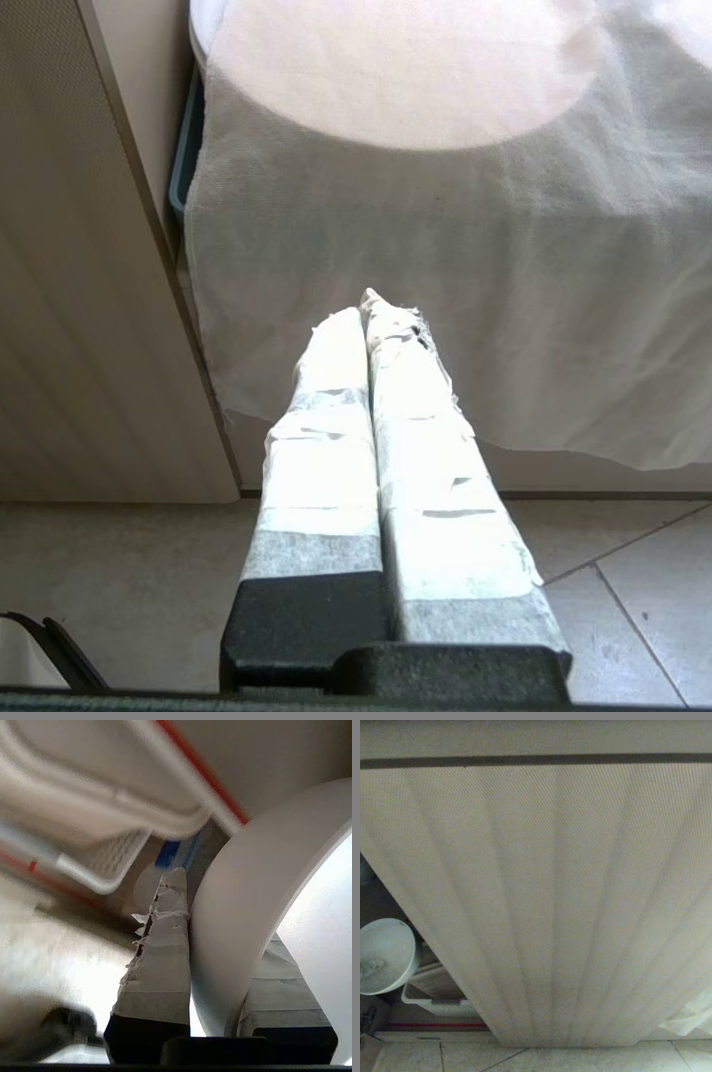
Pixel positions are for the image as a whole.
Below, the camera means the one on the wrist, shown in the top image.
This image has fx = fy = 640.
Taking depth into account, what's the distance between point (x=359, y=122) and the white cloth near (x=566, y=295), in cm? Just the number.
15.8
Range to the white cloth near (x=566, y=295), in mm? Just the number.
376
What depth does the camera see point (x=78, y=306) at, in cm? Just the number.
36.2
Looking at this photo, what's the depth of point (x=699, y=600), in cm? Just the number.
66.4
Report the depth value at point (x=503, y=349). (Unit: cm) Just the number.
41.7
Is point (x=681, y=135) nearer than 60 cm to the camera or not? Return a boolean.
true
